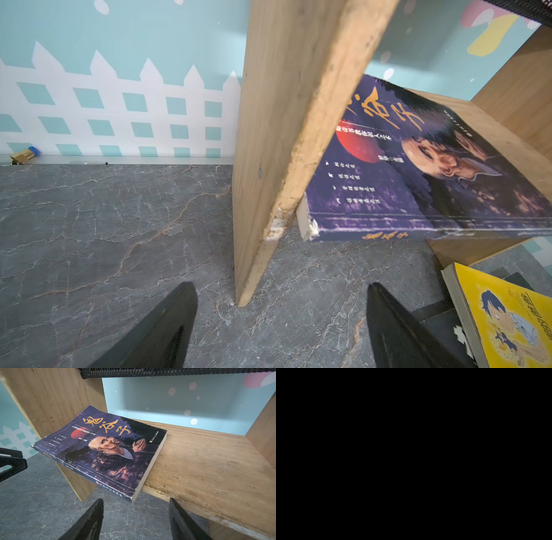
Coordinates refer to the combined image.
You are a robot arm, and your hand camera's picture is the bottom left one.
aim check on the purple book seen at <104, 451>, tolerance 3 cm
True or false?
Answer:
false
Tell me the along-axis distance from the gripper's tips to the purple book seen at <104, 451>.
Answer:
2.9 in
